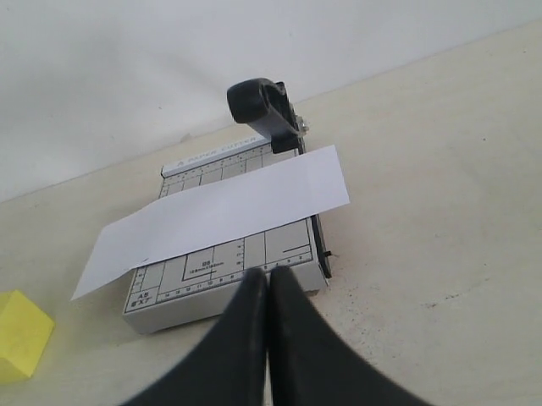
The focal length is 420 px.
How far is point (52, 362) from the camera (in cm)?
40.0
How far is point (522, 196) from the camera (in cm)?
35.3
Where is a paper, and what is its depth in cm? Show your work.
Location: (206, 216)
Opposite edges: (90, 258), (340, 170)
Size in the image = √((340 - 90)² + (258 - 170)²) = 265 px
Real size ≈ 27.9 cm
Depth = focal length × real size / size in the image = 420 × 27.9 / 265 = 44.2 cm
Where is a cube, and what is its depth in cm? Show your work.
Location: (25, 326)
Opposite edges: (27, 298), (27, 377)
Size in the image = 377 - 298 = 79 px
Real size ≈ 7.2 cm
Depth = focal length × real size / size in the image = 420 × 7.2 / 79 = 38.3 cm
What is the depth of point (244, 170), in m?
0.471
